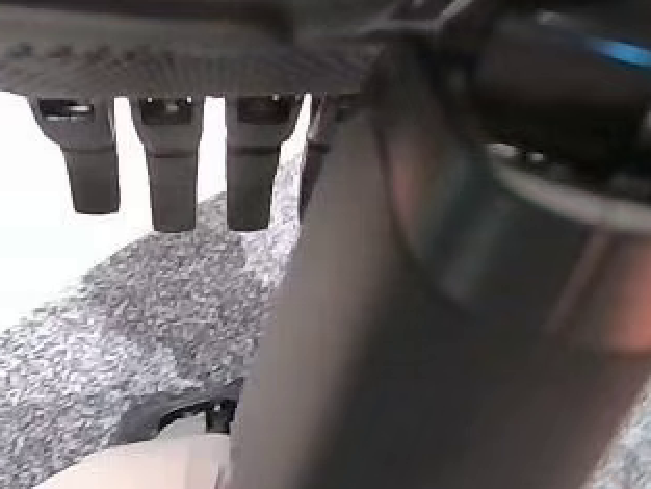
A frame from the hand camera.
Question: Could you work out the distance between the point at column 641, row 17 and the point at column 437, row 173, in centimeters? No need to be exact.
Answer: About 2 centimeters.

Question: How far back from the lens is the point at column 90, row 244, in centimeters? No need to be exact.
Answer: Around 47 centimeters.

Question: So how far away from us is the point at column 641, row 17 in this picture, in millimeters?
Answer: Roughly 56 millimeters from the viewpoint.

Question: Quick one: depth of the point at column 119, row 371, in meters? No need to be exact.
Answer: Maybe 0.46 meters.

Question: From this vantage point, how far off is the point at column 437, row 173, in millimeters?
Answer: Roughly 50 millimeters.

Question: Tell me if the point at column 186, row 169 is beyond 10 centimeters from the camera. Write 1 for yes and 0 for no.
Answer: 1

